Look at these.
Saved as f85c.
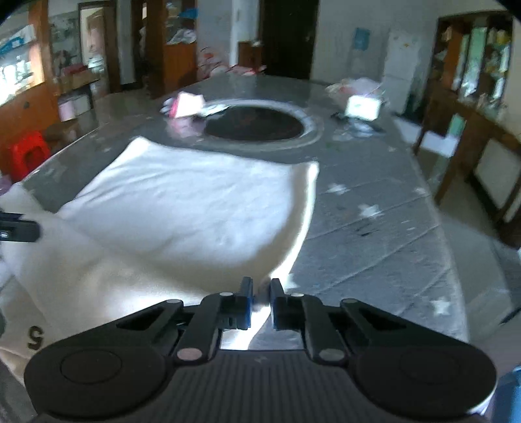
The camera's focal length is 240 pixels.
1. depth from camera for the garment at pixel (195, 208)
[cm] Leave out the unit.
24.2
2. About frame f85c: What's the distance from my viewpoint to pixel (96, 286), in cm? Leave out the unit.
13.9
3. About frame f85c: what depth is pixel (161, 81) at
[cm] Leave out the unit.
269.8
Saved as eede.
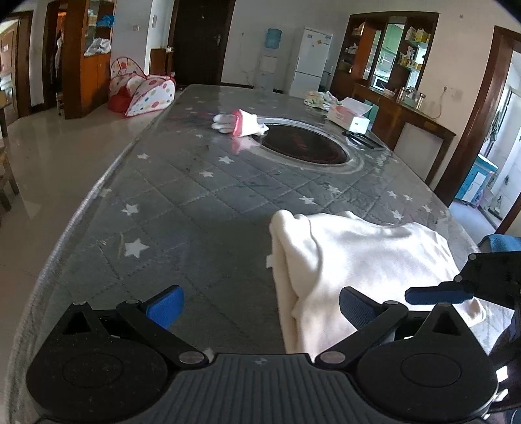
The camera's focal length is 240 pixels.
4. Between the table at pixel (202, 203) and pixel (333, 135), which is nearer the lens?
table at pixel (202, 203)
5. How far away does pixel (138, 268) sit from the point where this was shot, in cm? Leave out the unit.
20.3
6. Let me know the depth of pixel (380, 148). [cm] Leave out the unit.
62.4
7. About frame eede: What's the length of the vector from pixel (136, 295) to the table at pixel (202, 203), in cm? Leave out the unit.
14.5
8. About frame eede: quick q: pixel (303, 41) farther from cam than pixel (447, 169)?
Yep
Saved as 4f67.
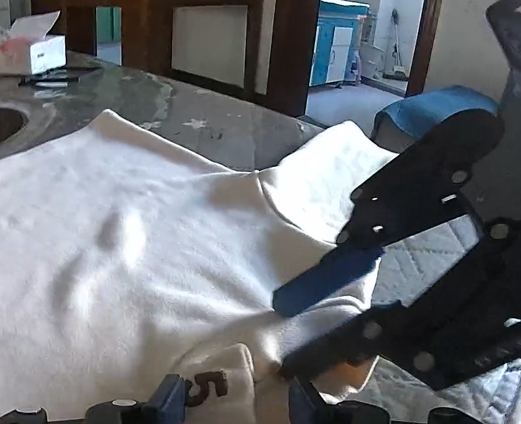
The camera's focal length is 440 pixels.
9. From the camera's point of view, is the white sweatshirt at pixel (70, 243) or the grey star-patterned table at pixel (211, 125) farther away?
grey star-patterned table
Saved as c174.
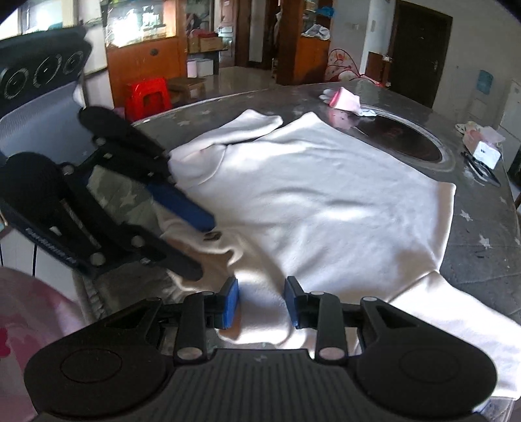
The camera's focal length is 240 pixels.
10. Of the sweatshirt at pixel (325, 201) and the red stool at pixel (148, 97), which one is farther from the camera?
red stool
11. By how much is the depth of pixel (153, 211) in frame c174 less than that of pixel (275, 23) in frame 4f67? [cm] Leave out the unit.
196.3
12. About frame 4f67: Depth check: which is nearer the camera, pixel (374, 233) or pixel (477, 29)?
pixel (374, 233)
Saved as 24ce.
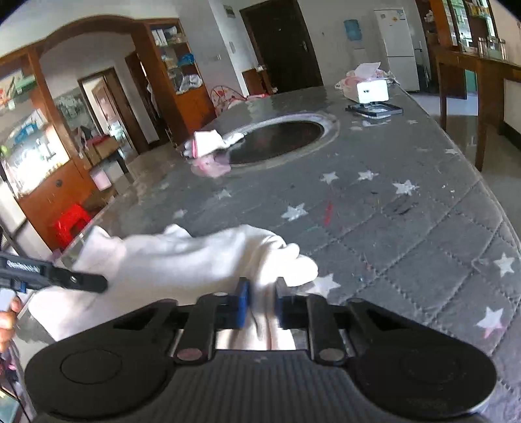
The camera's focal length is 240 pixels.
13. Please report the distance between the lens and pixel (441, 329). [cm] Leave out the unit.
11.0
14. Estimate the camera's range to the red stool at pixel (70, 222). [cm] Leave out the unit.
139.8
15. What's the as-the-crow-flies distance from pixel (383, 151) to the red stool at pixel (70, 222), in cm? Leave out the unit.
193.7
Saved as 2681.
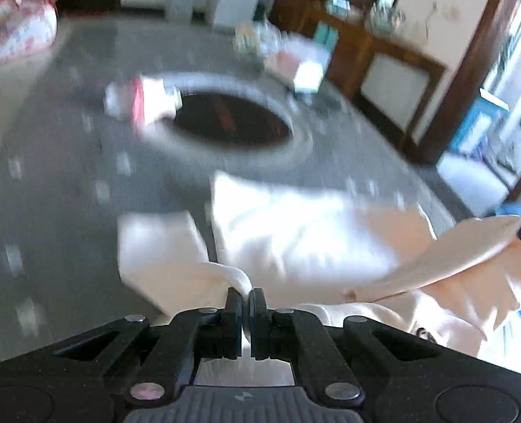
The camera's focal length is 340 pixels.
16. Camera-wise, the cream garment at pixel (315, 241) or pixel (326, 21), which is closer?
cream garment at pixel (315, 241)
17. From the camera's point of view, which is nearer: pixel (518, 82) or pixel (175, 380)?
pixel (175, 380)
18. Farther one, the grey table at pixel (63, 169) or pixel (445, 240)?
grey table at pixel (63, 169)
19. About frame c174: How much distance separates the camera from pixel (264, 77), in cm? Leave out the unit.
345.4
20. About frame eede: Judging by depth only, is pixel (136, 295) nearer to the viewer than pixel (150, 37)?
Yep
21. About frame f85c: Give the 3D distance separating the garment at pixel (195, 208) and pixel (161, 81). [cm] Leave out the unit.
340.1
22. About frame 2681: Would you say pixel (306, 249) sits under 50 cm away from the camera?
Yep
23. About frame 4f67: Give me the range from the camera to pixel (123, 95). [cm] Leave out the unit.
54.7
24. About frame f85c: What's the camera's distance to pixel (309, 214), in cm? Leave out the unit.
23.8
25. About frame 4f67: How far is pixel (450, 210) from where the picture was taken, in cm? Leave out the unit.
17.9
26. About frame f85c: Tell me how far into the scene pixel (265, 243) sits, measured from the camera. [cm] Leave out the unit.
21.3
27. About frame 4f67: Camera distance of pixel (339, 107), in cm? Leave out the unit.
290.0
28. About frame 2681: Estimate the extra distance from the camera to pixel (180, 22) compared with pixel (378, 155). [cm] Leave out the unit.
295.9
